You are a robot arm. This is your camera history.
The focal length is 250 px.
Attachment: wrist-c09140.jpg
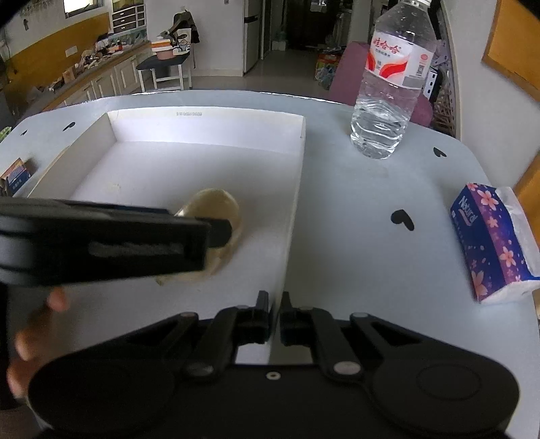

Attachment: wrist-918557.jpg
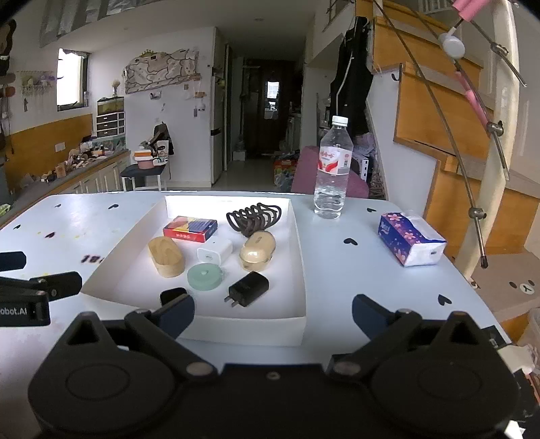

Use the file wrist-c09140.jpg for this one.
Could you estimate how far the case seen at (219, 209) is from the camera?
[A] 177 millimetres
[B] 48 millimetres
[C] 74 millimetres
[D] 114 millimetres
A
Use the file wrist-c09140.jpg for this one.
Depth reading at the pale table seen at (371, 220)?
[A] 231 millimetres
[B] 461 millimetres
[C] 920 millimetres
A
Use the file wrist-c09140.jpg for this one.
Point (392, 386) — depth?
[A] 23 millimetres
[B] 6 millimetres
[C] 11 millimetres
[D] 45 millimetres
D
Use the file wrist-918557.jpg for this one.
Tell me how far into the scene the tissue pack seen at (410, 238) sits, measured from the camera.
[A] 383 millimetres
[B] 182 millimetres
A
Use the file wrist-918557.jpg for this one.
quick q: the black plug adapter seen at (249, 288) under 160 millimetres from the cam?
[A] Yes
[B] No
B
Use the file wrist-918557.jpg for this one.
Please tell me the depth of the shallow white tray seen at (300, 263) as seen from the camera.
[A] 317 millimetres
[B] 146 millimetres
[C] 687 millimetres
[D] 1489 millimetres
A
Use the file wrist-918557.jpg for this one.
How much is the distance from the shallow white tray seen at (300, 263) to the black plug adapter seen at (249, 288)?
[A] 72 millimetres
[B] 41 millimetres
A
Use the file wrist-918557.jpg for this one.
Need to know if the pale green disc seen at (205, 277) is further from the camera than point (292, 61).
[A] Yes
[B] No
B
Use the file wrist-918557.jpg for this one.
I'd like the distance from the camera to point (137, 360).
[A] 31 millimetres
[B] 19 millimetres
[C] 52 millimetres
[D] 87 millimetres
C
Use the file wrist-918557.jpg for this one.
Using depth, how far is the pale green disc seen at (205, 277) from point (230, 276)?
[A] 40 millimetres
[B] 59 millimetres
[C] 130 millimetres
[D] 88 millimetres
A
